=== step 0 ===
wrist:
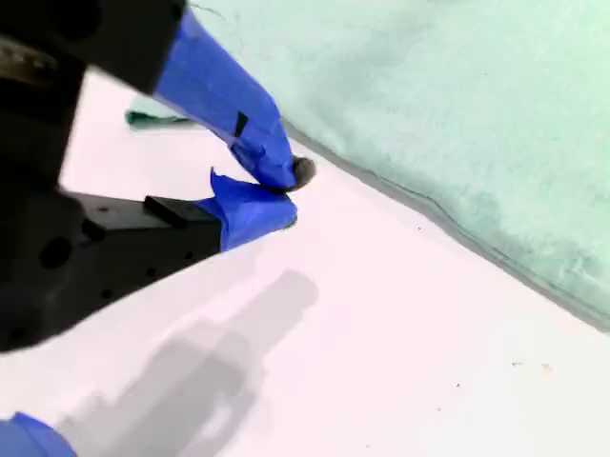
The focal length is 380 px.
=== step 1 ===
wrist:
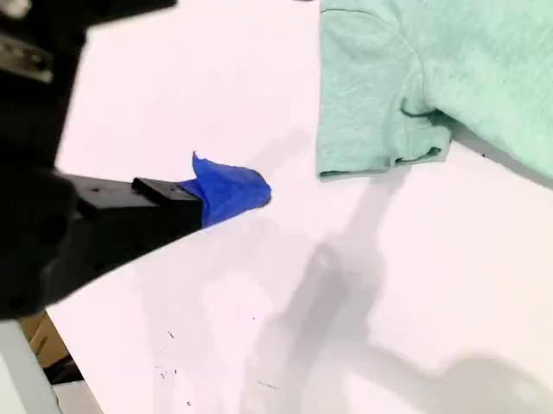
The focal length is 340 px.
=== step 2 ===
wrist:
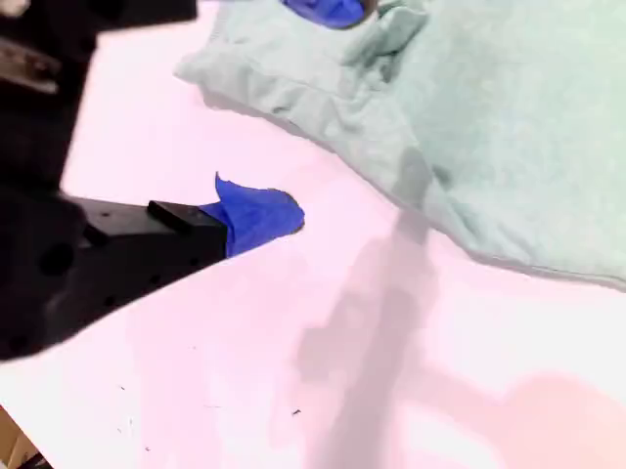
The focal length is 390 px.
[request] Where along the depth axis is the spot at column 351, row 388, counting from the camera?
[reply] Somewhere near 0.159 m.
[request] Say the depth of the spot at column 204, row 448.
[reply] Approximately 0.211 m.
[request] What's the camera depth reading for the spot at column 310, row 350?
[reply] I'd estimate 0.174 m.
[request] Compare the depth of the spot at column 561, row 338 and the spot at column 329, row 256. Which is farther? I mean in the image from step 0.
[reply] The spot at column 329, row 256, it's more distant.
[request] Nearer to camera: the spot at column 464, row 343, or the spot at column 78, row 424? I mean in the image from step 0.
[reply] The spot at column 464, row 343 sits closer.
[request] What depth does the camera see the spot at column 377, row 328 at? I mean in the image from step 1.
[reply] Roughly 0.144 m from the viewpoint.
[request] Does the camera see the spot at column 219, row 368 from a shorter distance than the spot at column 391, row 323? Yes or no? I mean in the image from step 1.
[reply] No.
